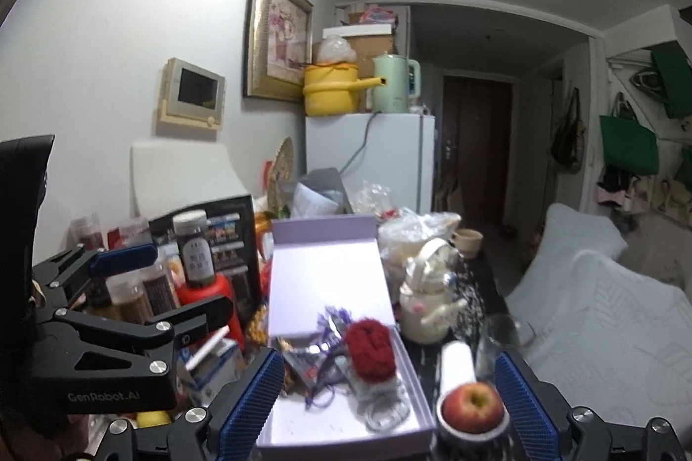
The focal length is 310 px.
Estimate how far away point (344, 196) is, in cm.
75.2
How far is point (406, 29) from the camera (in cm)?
138.2
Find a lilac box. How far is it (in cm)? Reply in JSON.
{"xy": [325, 261], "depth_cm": 59.8}
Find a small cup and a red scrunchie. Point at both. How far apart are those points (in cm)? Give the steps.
Small cup: at (468, 242), depth ≈ 90.9 cm
Red scrunchie: at (369, 346), depth ≈ 40.9 cm
Offset across the image ≈ 32.6 cm
Depth offset = 90.9 − 40.9 = 50.0 cm
Total distance = √(offset across the image² + depth offset²) = √(32.6² + 50.0²) = 59.7 cm
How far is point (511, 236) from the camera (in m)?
3.500
